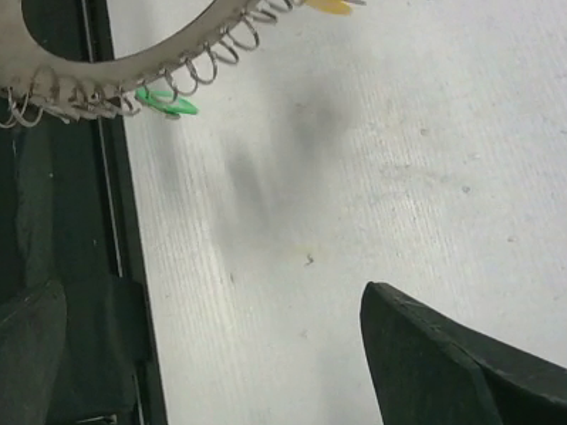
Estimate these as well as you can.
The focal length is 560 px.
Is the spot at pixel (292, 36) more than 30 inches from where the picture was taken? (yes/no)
No.
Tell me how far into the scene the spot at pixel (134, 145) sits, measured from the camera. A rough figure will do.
Approx. 15 inches.
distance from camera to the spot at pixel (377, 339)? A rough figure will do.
Approx. 5 inches.
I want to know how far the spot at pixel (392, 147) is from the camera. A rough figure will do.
Approx. 14 inches.
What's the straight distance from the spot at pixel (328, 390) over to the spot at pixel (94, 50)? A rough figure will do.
Approx. 12 inches.
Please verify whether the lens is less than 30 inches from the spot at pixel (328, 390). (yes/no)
Yes.
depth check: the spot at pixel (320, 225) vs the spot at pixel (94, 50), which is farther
The spot at pixel (94, 50).
